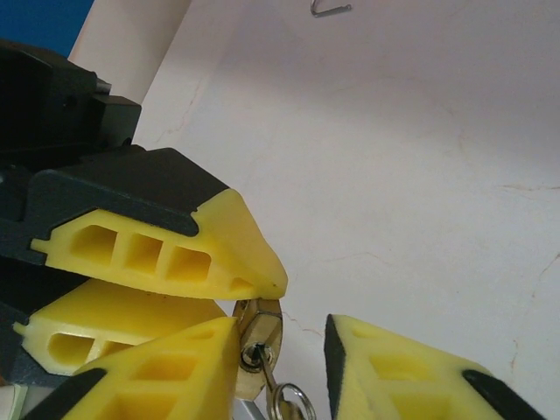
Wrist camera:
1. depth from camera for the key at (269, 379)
The key at (269, 379) lies at roughly 3.6 inches from the camera.
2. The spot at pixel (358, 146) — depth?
The camera's distance to the spot at pixel (358, 146) comes out to 10.5 inches.
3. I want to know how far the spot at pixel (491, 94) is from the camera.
The spot at pixel (491, 94) lies at roughly 8.2 inches from the camera.
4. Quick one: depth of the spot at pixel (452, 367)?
The spot at pixel (452, 367) sits 2.5 inches from the camera.
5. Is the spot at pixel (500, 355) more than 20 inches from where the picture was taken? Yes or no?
No
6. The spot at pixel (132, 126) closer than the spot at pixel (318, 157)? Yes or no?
Yes
